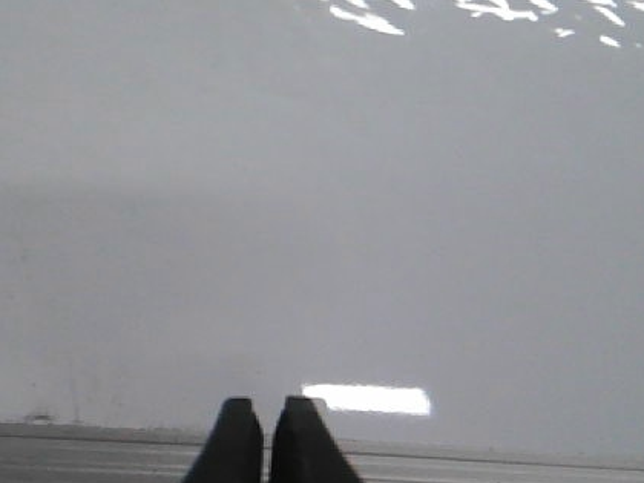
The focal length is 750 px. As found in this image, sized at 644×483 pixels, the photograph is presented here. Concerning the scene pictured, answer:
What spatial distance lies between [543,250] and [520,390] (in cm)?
3.2

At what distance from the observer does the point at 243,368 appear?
17.3cm

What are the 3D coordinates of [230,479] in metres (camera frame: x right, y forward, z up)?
(-0.011, 0.087, -0.027)

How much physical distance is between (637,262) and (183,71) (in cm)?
11.4

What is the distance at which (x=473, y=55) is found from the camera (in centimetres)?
18.1

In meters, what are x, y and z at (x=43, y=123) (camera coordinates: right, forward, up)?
(-0.066, 0.175, 0.028)

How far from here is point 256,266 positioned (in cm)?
17.5

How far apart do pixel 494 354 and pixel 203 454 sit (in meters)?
0.098

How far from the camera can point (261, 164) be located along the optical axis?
0.177 meters

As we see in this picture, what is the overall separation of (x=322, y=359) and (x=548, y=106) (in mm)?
79

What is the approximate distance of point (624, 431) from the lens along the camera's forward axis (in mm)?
176

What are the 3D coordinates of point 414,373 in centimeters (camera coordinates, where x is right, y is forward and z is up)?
(2.1, 17.4, -3.0)

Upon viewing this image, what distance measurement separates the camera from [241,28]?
0.180 m

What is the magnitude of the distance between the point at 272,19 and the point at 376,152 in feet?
0.133

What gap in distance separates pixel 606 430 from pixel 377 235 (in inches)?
2.62

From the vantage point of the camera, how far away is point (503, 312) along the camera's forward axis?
0.579 ft

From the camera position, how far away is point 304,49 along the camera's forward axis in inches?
7.08

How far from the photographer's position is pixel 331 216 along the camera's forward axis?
0.177 metres
